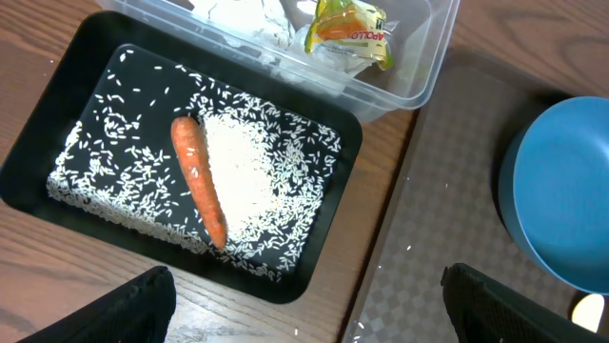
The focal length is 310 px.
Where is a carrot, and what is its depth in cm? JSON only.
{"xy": [186, 134], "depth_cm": 28.3}
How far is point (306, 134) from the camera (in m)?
0.33
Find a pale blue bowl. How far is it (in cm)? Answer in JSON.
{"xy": [555, 167], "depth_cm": 36.1}
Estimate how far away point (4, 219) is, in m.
0.28
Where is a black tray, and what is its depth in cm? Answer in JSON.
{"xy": [108, 30], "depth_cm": 28.8}
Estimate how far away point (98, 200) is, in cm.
29.2
